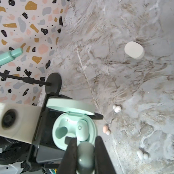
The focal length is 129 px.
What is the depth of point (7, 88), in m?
0.649
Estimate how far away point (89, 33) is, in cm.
55.6
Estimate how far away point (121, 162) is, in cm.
35.5
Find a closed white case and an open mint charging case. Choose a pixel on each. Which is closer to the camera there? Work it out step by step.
Closed white case: at (134, 50), depth ≈ 38.0 cm
Open mint charging case: at (74, 129), depth ≈ 15.8 cm
Comparison: 15.8 < 38.0
Answer: open mint charging case
